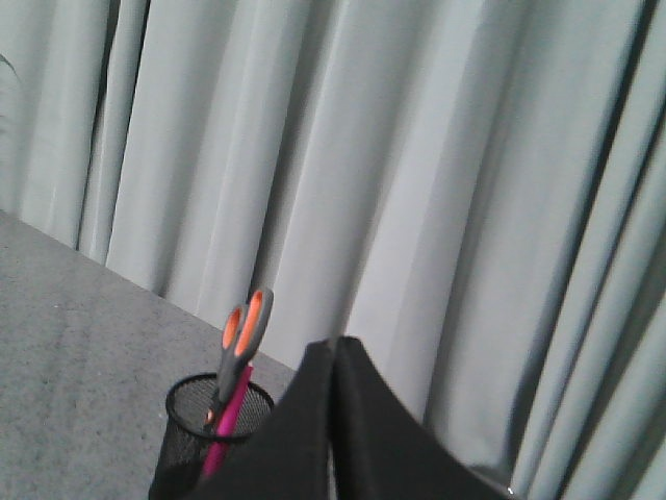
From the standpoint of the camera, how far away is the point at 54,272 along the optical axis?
74.9 cm

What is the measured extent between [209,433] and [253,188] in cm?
37.2

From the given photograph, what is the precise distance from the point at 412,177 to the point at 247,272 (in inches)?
10.89

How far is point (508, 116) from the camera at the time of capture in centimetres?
58.7

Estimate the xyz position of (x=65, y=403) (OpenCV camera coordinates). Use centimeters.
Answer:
(-26.6, 16.1, 50.2)

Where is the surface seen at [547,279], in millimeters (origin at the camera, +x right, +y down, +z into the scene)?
(236, 45, 574)

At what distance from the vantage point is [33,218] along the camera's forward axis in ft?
2.910

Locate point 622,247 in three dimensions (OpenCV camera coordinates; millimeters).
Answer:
(297, 9, 535)

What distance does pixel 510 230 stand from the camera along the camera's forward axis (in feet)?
1.966

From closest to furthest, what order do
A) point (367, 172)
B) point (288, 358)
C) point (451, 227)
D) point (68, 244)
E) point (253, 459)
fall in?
point (253, 459) < point (451, 227) < point (367, 172) < point (288, 358) < point (68, 244)

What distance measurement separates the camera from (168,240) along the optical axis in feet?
2.574

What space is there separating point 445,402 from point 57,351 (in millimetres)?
471

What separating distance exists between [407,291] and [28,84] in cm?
72.4

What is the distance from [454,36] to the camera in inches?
22.03

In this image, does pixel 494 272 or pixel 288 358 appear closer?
pixel 494 272

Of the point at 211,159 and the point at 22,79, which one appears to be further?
the point at 22,79

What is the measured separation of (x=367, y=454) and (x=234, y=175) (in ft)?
2.093

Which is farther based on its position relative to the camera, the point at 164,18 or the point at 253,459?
the point at 164,18

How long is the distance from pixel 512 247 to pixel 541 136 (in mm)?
128

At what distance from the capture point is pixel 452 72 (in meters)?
0.561

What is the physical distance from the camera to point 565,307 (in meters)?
0.563

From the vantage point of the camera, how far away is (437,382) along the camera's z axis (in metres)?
0.661

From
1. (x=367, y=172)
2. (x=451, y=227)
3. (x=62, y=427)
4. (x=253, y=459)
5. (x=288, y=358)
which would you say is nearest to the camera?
(x=253, y=459)
